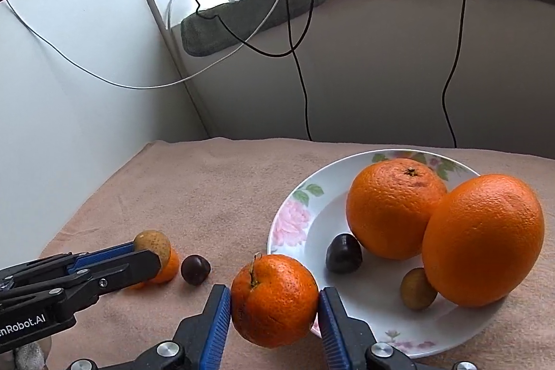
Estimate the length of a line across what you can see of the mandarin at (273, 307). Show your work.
Physical size ≈ 3.9 cm
Edges: (272, 348), (276, 254)
Size in pixels = √((276 - 272)² + (348 - 254)²) = 94 px
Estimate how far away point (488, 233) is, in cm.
10.7
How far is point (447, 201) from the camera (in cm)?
13.5
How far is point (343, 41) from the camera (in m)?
0.355
